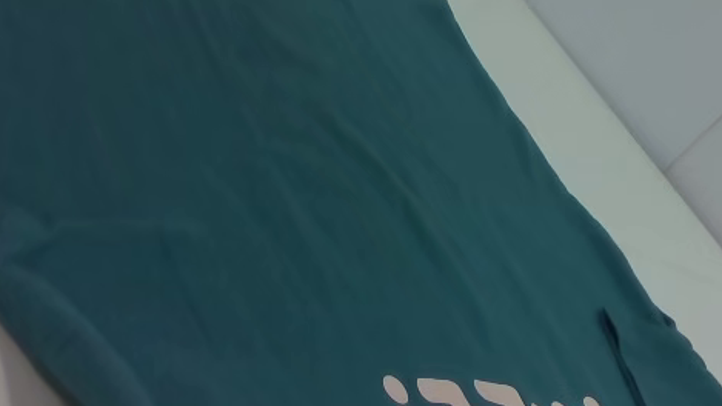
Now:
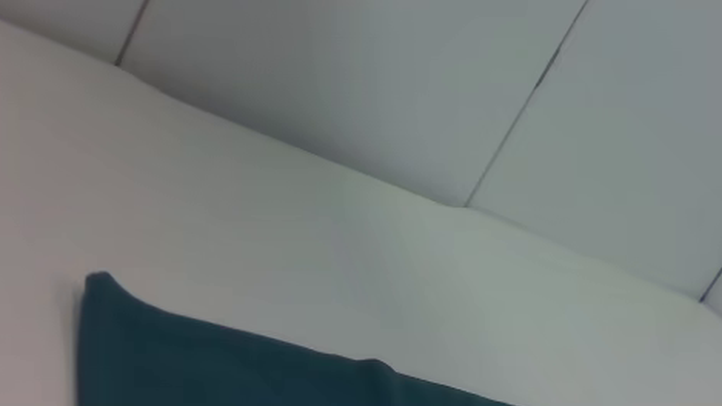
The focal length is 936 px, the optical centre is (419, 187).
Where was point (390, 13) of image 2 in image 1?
out of view
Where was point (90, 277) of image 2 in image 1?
out of view
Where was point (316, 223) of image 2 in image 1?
out of view
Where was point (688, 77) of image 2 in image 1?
out of view
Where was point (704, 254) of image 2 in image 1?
out of view
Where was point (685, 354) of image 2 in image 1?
[480, 3]
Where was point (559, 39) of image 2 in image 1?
out of view
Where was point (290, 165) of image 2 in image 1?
out of view
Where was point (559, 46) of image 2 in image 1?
out of view
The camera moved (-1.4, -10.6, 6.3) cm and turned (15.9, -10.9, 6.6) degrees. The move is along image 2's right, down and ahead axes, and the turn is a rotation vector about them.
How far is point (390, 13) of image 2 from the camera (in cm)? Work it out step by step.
Same point in image 1: out of view, so can't triangulate
Depth by eye ≈ 91.3 cm
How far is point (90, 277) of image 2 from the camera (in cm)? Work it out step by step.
Same point in image 1: out of view, so can't triangulate
Depth by eye ≈ 50.0 cm
